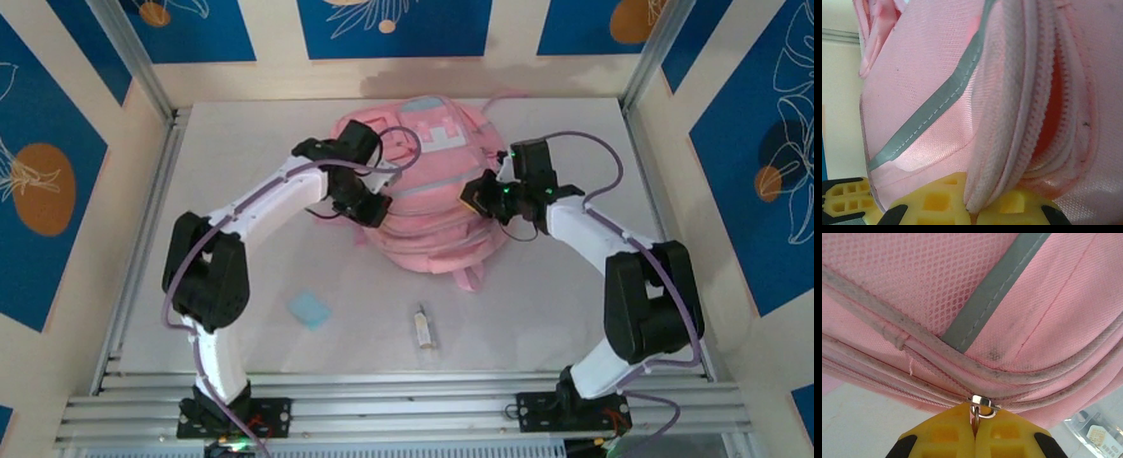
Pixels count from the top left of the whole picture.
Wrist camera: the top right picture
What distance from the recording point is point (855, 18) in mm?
619

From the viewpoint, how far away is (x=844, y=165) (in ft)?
2.203

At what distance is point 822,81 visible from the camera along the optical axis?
25.85 inches

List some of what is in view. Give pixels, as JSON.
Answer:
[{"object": "pink zip lip", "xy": [993, 157]}]

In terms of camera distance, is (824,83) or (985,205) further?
(824,83)

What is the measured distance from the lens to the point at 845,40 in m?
0.709

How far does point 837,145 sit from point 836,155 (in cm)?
3.4

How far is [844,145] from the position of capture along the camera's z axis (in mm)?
677

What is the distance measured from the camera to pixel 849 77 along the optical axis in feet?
2.326

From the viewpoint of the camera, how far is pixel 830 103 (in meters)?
0.665

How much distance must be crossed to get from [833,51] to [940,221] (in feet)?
2.683

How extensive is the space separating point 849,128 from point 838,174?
0.155 m

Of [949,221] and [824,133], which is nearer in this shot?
[949,221]

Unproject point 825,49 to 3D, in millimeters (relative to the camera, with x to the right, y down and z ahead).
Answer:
(-501, -216, 672)

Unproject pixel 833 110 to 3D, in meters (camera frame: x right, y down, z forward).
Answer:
(-0.469, -0.005, 0.669)

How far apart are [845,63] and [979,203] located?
0.806m

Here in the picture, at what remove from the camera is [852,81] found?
0.713 meters
